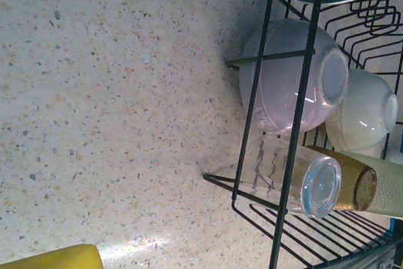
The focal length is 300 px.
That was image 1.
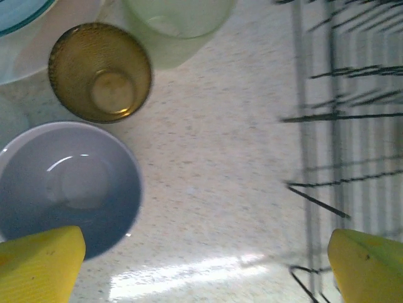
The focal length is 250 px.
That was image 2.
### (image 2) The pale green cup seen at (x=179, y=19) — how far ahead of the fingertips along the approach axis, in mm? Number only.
238

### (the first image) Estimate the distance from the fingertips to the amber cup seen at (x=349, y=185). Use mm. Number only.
232

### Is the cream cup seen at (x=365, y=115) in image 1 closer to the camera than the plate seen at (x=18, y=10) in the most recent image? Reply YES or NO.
NO

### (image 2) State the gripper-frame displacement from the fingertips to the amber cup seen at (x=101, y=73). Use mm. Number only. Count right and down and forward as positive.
-104, -32, 182

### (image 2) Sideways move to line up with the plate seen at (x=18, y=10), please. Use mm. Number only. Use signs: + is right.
-154

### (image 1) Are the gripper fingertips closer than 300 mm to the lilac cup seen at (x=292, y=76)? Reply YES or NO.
YES

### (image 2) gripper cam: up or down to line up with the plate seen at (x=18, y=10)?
up

